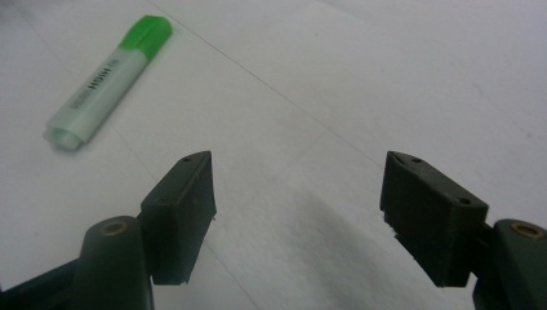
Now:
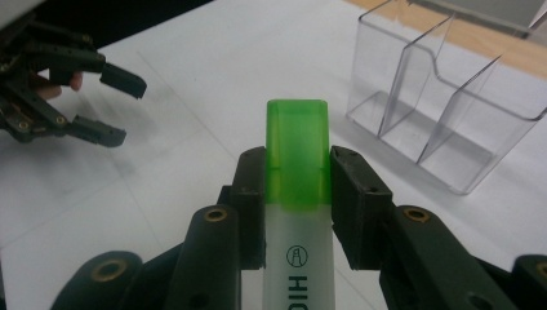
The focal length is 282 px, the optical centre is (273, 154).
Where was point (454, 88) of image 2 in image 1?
out of view
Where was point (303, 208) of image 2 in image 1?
out of view
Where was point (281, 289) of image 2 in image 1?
out of view
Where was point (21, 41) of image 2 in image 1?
out of view
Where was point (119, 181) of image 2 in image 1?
[17, 11]
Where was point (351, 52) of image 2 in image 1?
out of view
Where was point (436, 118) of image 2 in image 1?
out of view
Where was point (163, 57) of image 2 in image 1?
out of view
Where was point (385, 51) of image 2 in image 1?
out of view
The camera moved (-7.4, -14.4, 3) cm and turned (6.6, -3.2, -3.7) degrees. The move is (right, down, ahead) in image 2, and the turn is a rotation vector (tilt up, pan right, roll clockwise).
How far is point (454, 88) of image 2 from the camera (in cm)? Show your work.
Match in image 1: out of view, so can't triangulate
Estimated depth: about 17.9 cm
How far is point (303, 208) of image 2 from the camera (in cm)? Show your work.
Match in image 1: out of view, so can't triangulate
Estimated depth: about 8.8 cm
